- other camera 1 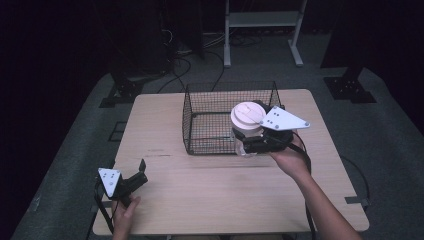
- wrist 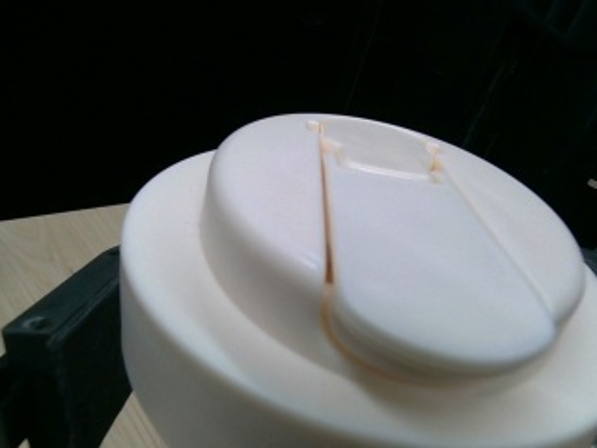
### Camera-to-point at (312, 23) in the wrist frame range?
I'd say 1.38 m.

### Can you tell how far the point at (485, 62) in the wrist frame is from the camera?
Close to 1.35 m.

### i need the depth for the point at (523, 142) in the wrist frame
I'd estimate 1.46 m.

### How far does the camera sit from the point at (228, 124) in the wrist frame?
Estimated at 1.38 m.

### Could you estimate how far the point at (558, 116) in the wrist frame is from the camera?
1.35 m, roughly.

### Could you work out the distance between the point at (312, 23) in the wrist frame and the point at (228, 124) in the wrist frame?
About 0.45 m, straight-line.

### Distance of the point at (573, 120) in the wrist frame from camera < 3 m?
yes

